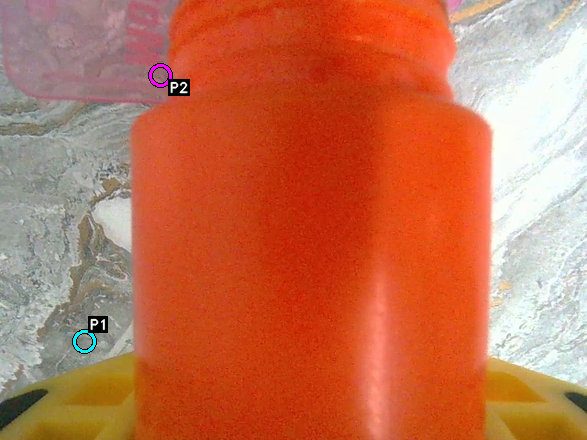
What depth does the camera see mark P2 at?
Depth: 9.6 cm.
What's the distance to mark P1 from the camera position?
It's roughly 13.8 cm from the lens.
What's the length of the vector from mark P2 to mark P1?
The distance is about 10.6 cm.
